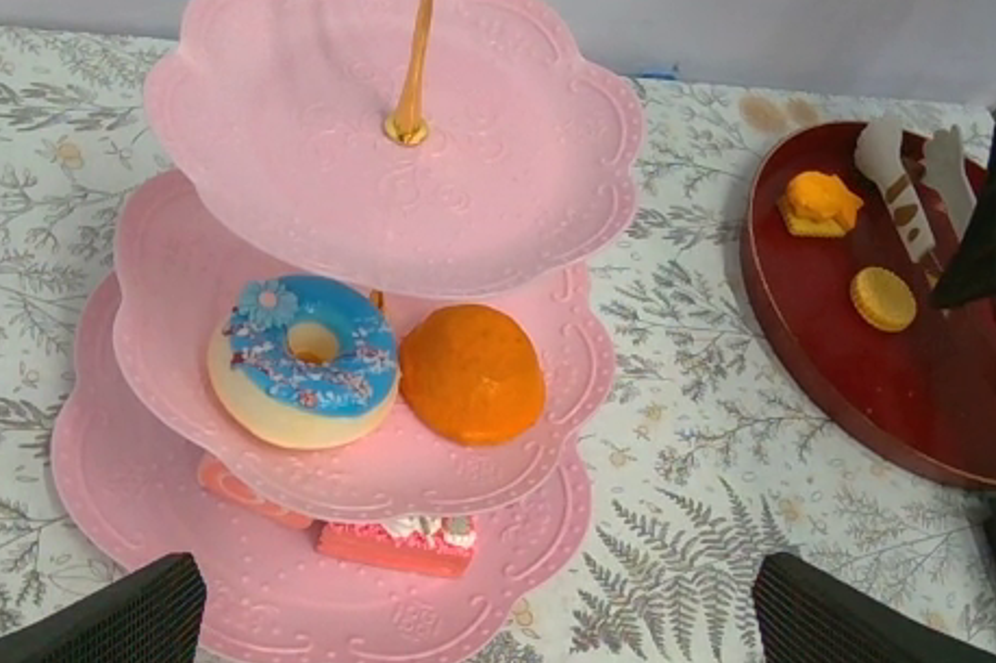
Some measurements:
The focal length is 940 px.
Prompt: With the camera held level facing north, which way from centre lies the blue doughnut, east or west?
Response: west

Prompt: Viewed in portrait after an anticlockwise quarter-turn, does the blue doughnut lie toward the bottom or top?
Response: bottom

